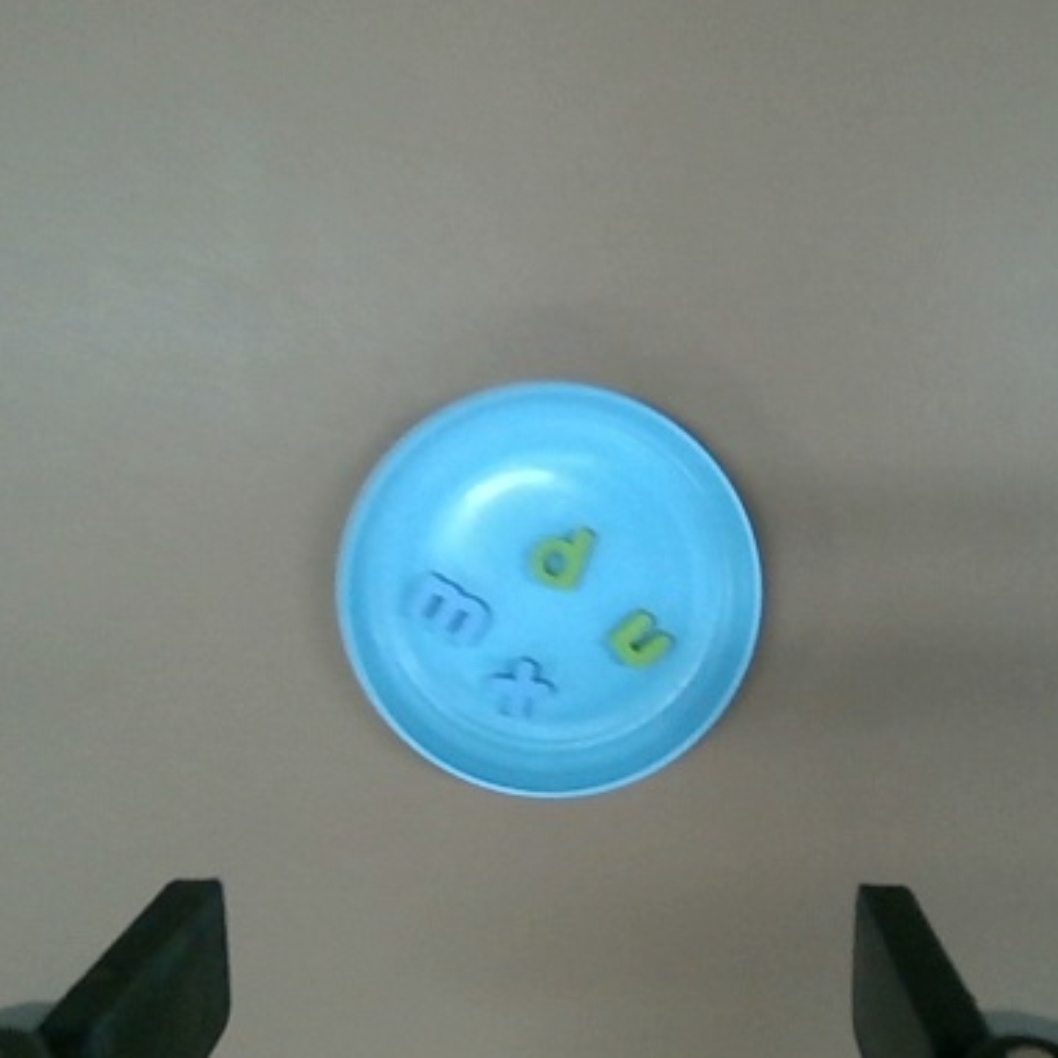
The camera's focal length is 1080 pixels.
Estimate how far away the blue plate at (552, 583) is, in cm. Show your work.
True size ≈ 20.0 cm
Edge pixels: (339, 589), (760, 589)
Size in pixels = 760 − 339 = 421 px
Distance = focal length × true size ÷ size in pixels = 1080 × 20.0 ÷ 421 = 51.3 cm
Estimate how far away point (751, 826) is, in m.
0.56
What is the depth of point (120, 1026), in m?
0.12
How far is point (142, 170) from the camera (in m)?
0.50
